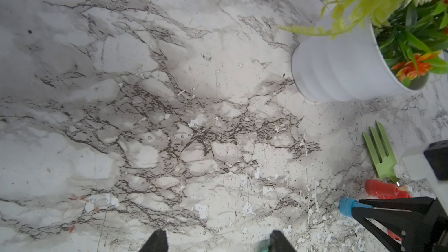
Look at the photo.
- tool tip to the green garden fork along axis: 239 mm
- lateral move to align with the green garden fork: Right 309 mm
